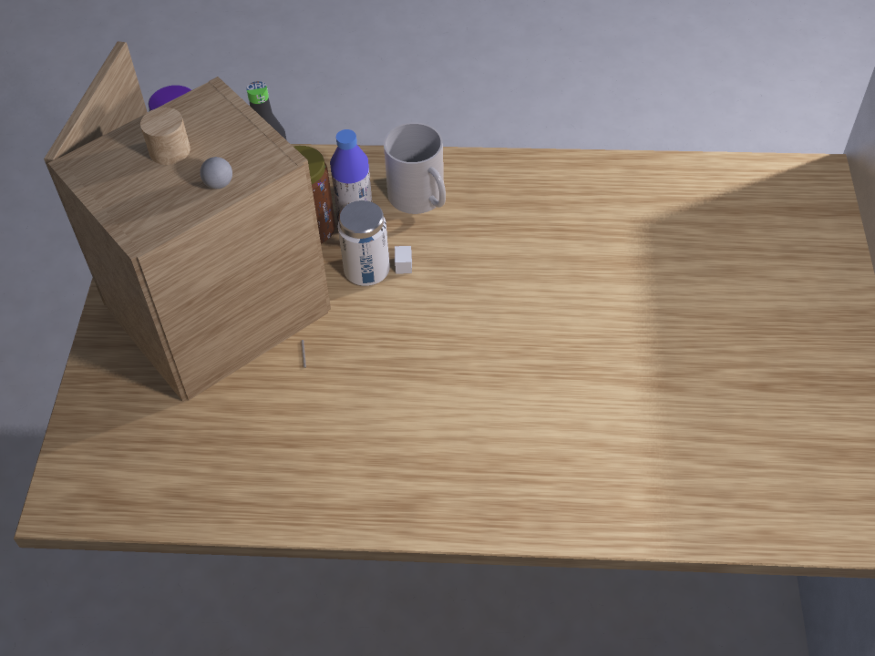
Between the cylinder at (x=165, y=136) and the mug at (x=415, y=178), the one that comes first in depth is the cylinder.
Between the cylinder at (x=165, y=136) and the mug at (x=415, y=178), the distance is 1.5ft.
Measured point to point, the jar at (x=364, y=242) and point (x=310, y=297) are 0.4ft apart.
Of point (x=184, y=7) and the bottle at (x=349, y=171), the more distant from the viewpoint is point (x=184, y=7).
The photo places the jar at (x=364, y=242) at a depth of 5.4ft.
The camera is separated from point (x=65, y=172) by 4.7ft.
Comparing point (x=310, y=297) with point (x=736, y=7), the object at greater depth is point (x=736, y=7).
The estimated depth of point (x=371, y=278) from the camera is 5.6ft.
